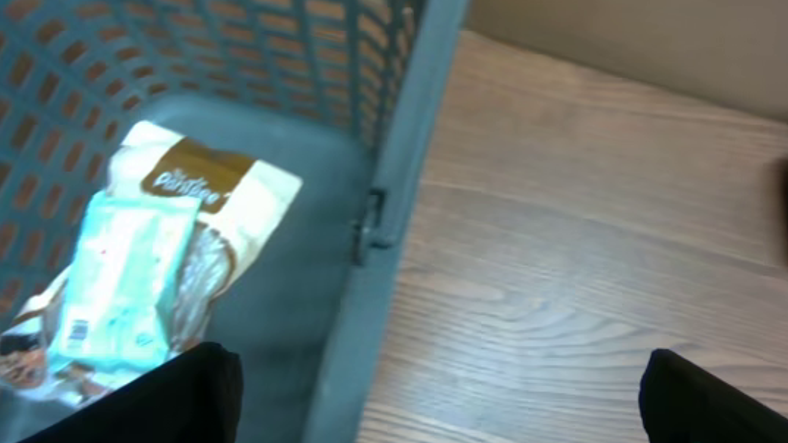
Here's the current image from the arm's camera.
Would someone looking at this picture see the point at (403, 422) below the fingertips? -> Yes.
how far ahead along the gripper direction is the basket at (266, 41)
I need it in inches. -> That'd be 10.8 inches.
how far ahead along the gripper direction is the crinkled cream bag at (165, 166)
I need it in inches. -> That'd be 11.7 inches.
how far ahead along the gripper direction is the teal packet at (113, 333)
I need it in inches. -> That'd be 7.1 inches.
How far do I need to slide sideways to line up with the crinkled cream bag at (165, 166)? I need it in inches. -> Best guess: 8.9 inches to the left.
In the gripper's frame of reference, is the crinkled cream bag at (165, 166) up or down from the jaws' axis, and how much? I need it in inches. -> It's 3.0 inches down.
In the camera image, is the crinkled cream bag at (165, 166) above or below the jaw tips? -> The crinkled cream bag at (165, 166) appears above the jaw tips in the camera image.
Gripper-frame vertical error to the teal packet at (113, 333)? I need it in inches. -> It's 6.0 inches down.
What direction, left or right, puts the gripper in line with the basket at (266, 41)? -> That's left.
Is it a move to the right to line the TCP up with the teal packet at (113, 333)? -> no
